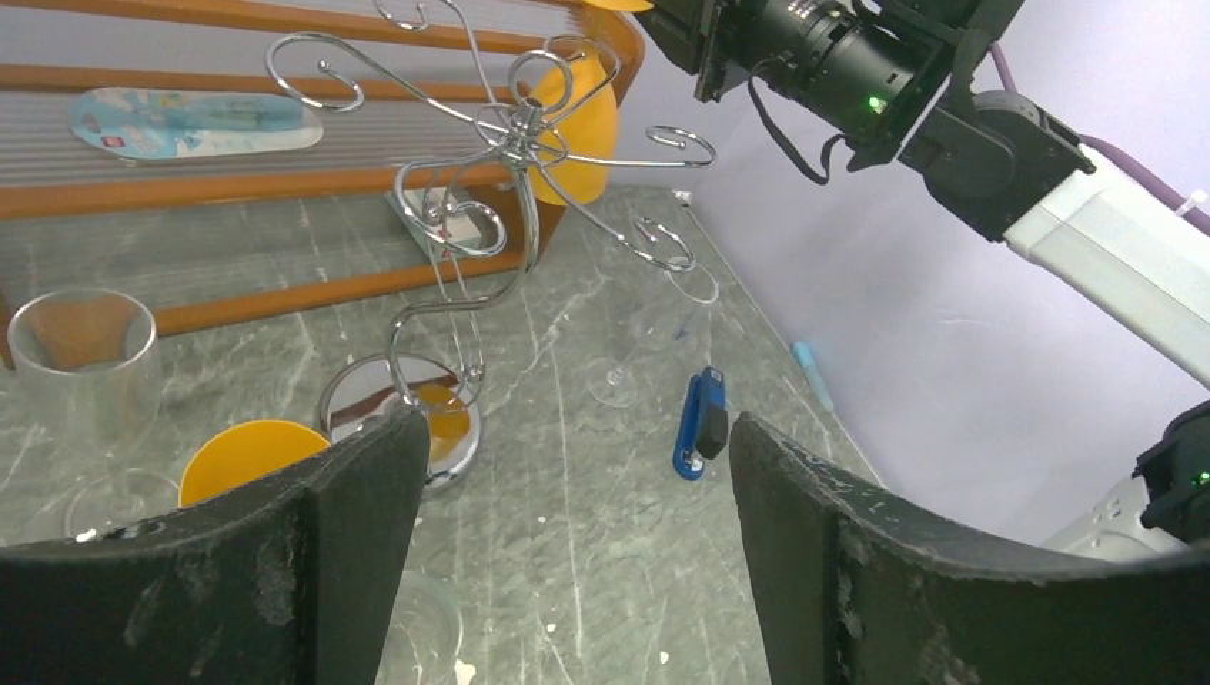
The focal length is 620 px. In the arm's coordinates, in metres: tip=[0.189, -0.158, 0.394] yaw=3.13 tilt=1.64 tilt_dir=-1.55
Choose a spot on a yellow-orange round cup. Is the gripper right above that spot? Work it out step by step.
Yellow-orange round cup: at (258, 445)
Where the gripper would land: below the image
Error right in the image ≈ -0.095 m
Error up in the image ≈ 0.104 m
Image right, in the arm's axes = (cos(yaw), sin(yaw)) = (cos(3.13), sin(3.13)) = (-1.000, 0.012)
Image up, in the arm's axes = (-sin(yaw), cos(yaw)) = (-0.012, -1.000)
Move = error right × image right + error up × image up = -0.095 × (-1.000, 0.012) + 0.104 × (-0.012, -1.000) = (0.094, -0.105) m
Goal = tip + move = (0.189, -0.158) + (0.094, -0.105) = (0.283, -0.263) m
Length of the move = √(0.094² + (-0.105)²) = 0.141 m
Lined up (within 0.02 m)? 0.141 ≥ 0.02, so no
